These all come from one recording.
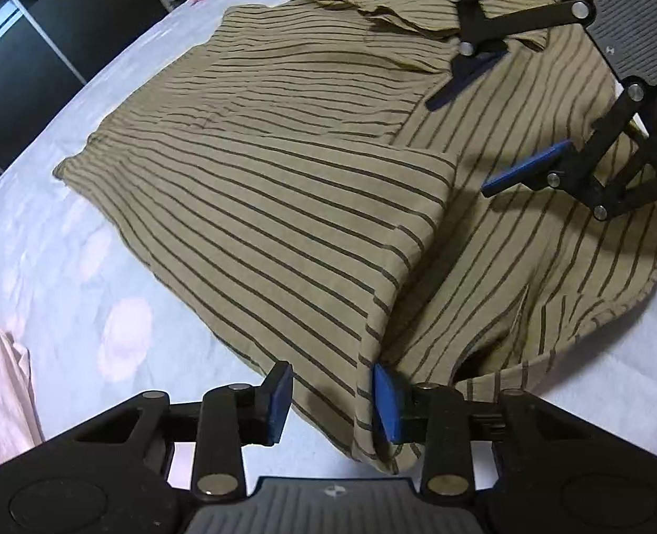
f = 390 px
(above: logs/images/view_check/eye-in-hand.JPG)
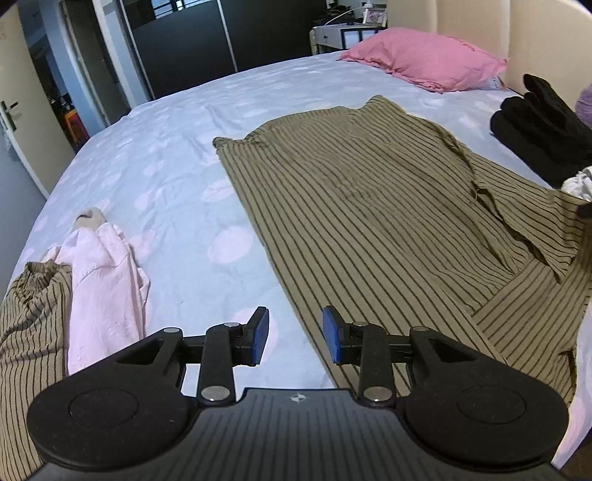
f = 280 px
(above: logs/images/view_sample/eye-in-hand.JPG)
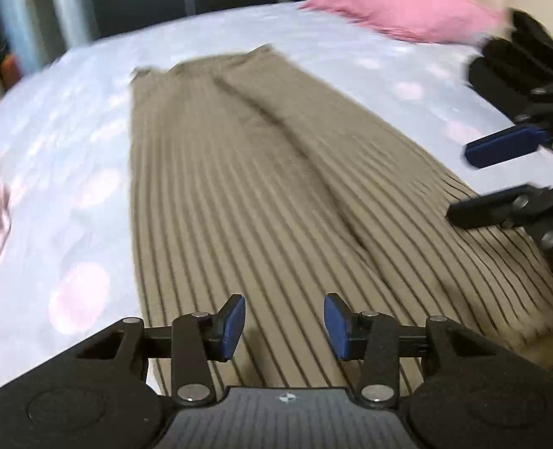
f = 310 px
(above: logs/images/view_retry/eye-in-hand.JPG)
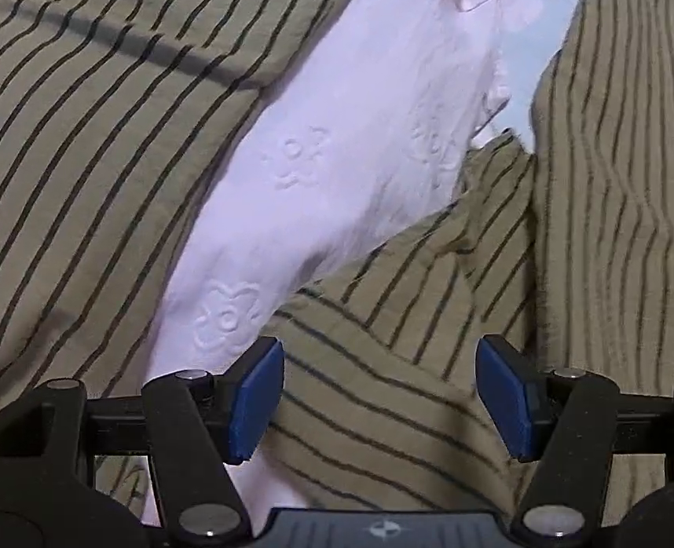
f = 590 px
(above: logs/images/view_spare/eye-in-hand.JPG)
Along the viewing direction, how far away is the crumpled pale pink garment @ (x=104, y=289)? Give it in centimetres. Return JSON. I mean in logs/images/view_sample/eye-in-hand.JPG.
{"value_cm": 29.1}
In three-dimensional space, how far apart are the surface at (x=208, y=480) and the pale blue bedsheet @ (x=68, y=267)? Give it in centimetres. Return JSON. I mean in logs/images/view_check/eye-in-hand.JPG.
{"value_cm": 44.1}
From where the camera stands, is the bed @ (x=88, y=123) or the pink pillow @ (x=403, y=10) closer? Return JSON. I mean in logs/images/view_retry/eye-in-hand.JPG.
{"value": "bed"}
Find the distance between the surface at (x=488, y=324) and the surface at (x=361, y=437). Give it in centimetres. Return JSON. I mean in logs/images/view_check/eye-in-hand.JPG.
{"value_cm": 7.9}
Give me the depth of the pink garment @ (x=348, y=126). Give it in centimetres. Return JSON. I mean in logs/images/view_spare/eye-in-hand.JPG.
{"value_cm": 21.6}
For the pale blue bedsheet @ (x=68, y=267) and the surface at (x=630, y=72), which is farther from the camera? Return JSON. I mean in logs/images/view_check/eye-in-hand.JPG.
{"value": "pale blue bedsheet @ (x=68, y=267)"}
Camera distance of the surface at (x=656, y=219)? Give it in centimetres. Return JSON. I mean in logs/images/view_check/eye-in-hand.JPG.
{"value_cm": 16.0}
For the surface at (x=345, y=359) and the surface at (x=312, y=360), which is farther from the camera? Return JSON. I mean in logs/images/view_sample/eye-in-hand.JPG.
{"value": "surface at (x=312, y=360)"}
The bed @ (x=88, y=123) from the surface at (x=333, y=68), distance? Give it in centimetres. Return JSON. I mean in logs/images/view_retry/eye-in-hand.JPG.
{"value_cm": 47.3}
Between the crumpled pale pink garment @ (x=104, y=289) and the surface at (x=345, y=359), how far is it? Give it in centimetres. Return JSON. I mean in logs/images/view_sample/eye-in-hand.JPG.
{"value_cm": 33.2}
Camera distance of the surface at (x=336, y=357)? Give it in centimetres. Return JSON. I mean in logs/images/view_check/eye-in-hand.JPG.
{"value_cm": 17.3}
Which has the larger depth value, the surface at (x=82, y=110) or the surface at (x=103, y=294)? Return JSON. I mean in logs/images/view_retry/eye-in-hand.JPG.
{"value": "surface at (x=82, y=110)"}
